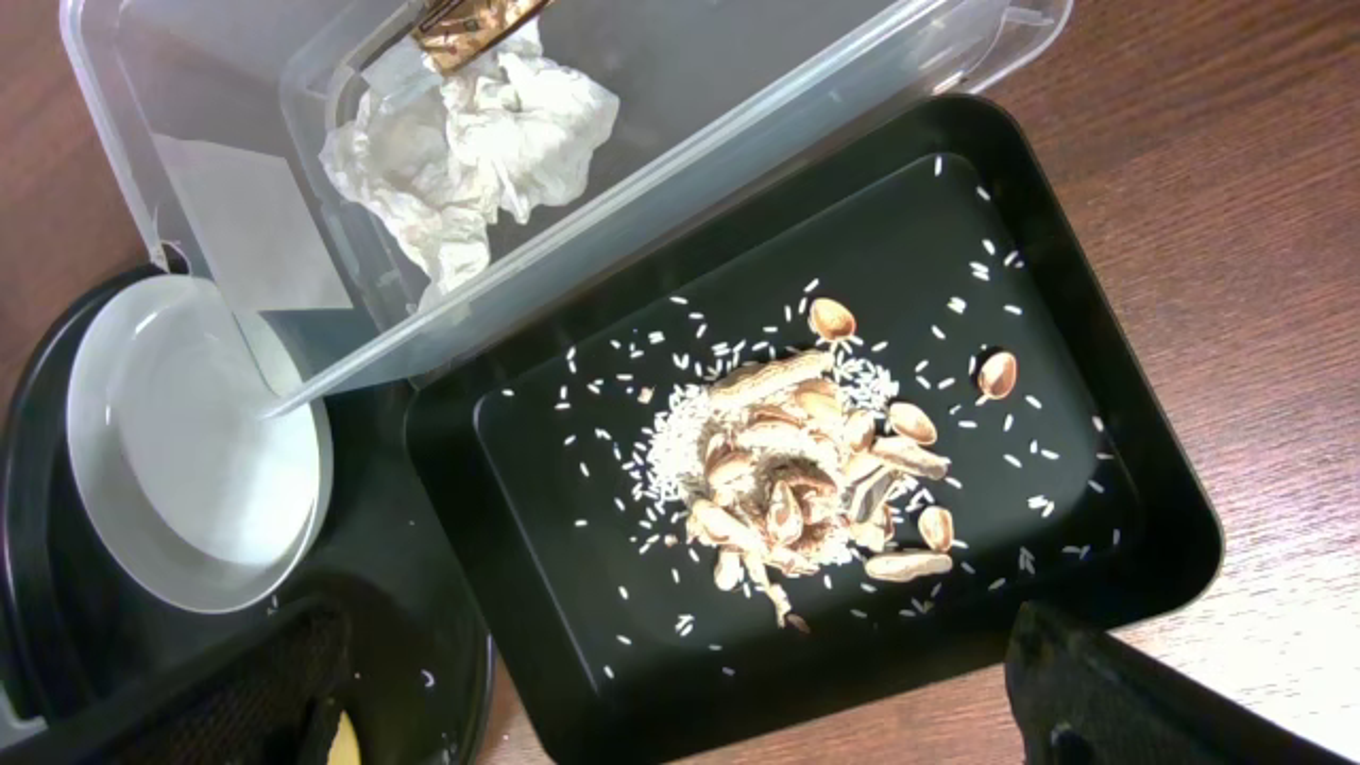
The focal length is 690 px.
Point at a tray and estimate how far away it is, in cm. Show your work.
Pixel: (927, 200)
Edges: (495, 633), (1114, 323)
Size in the image = √((1114 − 495)² + (633 − 323)²) = 692 px
Physical size ≈ 27.8 cm
Distance from the camera = focal length × physical size ÷ size in the image = 690 × 27.8 ÷ 692 = 27.7 cm
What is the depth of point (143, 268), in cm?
37.4
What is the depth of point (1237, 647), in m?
0.250
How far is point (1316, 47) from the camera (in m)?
0.231
